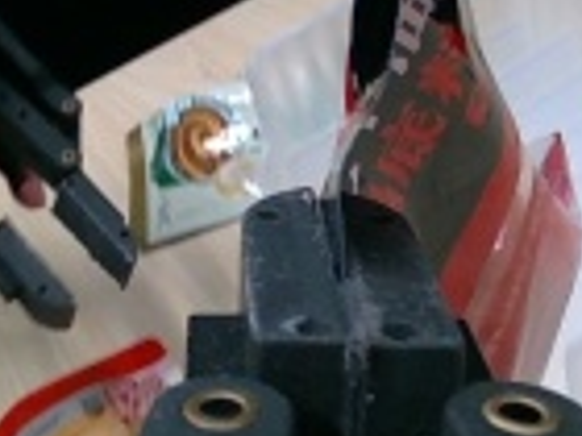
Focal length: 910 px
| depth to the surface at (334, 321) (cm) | 8.0 |
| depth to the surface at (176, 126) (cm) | 50.3 |
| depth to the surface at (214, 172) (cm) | 47.2 |
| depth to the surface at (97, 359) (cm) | 39.7 |
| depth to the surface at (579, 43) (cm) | 36.7 |
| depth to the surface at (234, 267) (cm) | 42.1 |
